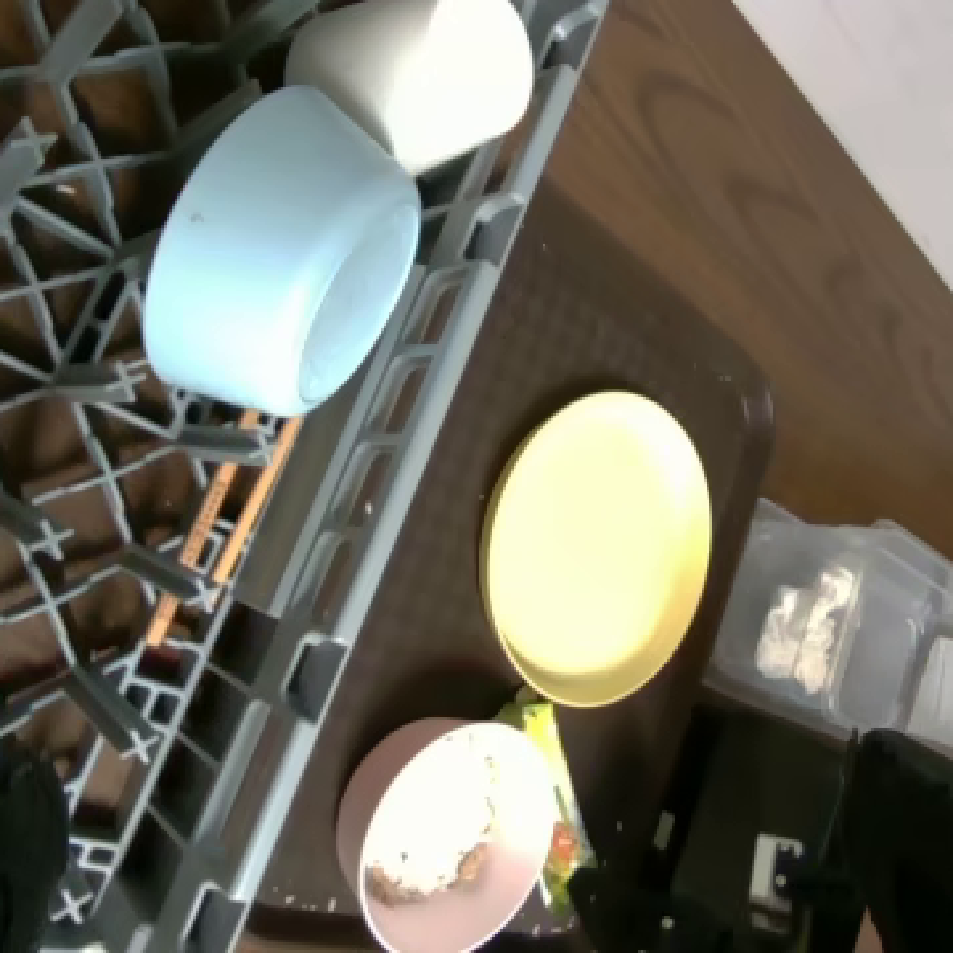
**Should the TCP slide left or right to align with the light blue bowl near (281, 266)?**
left

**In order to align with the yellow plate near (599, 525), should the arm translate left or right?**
right

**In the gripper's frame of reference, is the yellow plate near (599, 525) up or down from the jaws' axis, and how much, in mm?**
down: 181 millimeters

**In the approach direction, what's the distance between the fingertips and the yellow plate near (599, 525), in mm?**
383 millimeters

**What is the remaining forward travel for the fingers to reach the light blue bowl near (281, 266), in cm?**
19.4 centimeters

